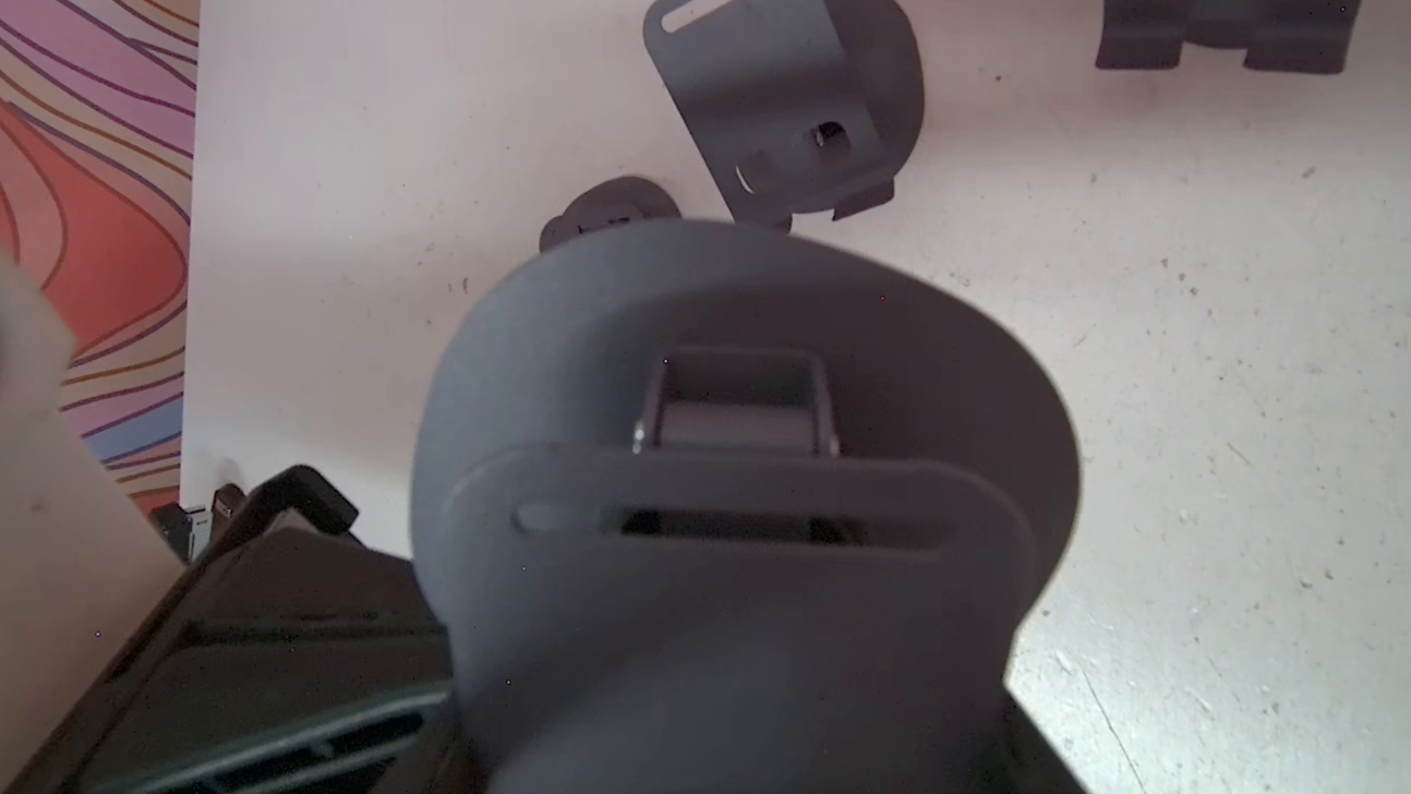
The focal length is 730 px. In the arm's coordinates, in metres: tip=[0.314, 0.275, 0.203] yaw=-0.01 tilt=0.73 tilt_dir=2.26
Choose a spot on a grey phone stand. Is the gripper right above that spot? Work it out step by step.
Grey phone stand: at (743, 603)
Where the gripper would land: (737, 712)
Gap right in the image ~ 0.012 m
Gap up in the image ~ 0.020 m
Image right, in the arm's axes = (cos(yaw), sin(yaw)) = (cos(-0.01), sin(-0.01)) = (1.000, -0.010)
Image up, in the arm's axes = (-sin(yaw), cos(yaw)) = (0.010, 1.000)
Move = gap right * image right + gap up * image up = 0.012 * (1.000, -0.010) + 0.020 * (0.010, 1.000) = (0.012, 0.020) m
Goal = tip + move = (0.314, 0.275) + (0.012, 0.020) = (0.326, 0.295) m
Length of the move = sqrt(0.012**2 + 0.020**2) = 0.023 m
Lined up (within 0.02 m)? 0.023 >= 0.02, so no
